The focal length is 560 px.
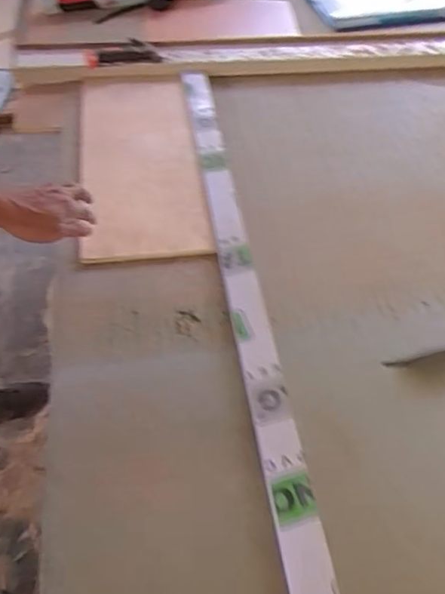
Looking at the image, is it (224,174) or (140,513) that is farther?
(224,174)

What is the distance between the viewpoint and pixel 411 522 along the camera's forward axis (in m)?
0.639

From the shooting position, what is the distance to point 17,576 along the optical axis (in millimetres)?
1242

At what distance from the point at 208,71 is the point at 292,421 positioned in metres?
0.825

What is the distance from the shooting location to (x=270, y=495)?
625mm

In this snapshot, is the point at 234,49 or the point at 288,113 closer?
the point at 288,113

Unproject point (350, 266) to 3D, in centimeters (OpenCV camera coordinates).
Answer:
(19.6, -4.7, 84.9)

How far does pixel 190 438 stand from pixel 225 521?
0.105 metres

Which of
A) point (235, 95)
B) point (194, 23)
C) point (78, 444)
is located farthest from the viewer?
point (194, 23)

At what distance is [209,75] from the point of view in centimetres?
117.7

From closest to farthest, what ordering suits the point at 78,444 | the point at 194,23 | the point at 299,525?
the point at 299,525 → the point at 78,444 → the point at 194,23

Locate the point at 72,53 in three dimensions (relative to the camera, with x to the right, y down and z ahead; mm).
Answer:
(-318, -513, 1158)

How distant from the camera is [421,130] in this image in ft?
3.663

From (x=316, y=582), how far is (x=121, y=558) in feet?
0.668

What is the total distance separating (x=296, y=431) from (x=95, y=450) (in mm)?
240

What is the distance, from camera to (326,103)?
3.670ft

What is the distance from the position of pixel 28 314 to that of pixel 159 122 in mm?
859

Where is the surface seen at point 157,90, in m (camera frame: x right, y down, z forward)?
(-0.132, -0.416, 1.108)

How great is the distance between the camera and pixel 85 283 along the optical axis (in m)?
0.814

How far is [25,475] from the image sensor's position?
1400mm

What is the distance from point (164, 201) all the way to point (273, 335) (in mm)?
312

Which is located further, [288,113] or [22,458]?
[22,458]

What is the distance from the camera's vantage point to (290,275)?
844 mm
